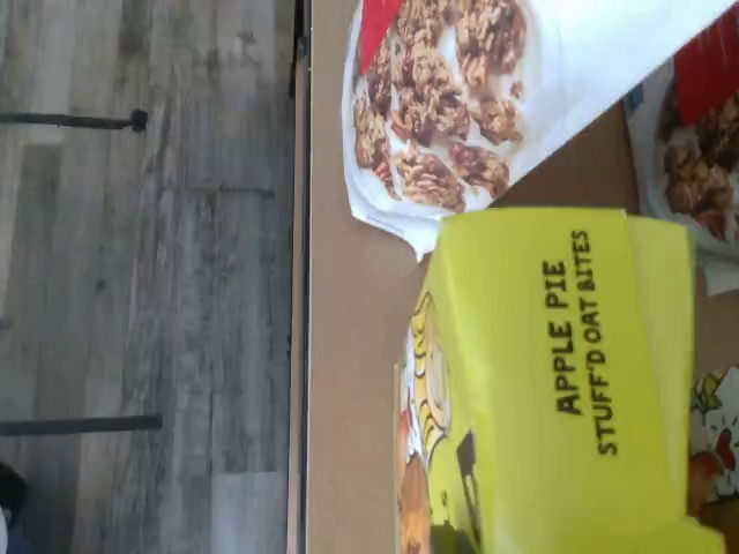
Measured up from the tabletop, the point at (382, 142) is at 5 cm.
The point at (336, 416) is 0 cm above the tabletop.
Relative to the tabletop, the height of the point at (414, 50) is 9 cm.
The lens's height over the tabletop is 27 cm.
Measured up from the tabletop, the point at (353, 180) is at 2 cm.
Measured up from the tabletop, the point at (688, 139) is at 4 cm.
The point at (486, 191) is 7 cm above the tabletop.
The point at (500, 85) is 11 cm above the tabletop.
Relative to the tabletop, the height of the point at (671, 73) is 4 cm.
